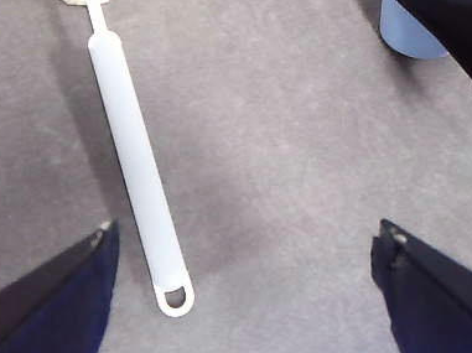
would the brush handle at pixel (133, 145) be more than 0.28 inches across Yes.
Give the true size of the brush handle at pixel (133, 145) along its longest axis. Approximately 6.5 inches.
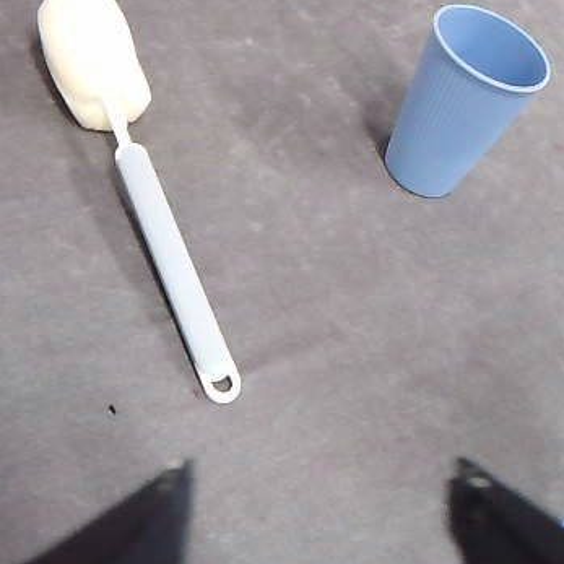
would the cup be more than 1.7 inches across Yes.
